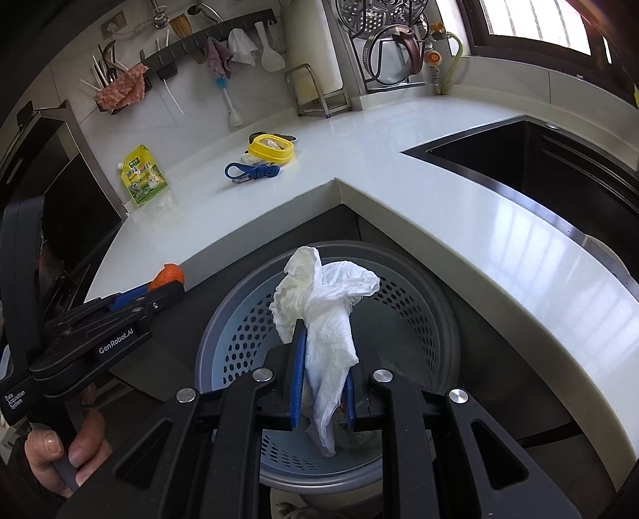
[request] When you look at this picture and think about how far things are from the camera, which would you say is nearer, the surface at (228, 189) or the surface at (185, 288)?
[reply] The surface at (185, 288).
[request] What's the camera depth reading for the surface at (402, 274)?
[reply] 9.7 in.
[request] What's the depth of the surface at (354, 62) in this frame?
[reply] 17.7 in.
